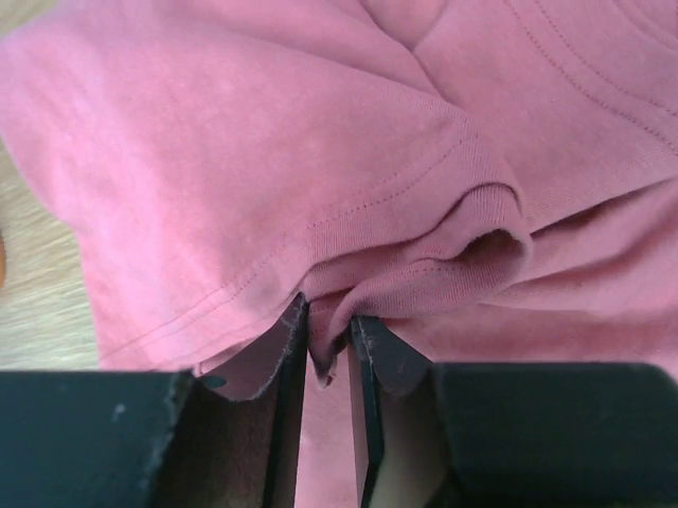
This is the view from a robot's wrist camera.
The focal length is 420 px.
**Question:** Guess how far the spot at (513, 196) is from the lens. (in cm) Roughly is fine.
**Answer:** 11 centimetres from the camera.

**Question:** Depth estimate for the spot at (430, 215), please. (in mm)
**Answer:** Looks like 126 millimetres.

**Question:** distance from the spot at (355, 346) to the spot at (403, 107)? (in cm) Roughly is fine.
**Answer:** They're about 7 centimetres apart.

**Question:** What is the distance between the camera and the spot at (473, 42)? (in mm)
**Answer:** Close to 139 millimetres.

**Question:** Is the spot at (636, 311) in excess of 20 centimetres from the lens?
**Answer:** no

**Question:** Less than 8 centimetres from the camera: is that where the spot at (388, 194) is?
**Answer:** no

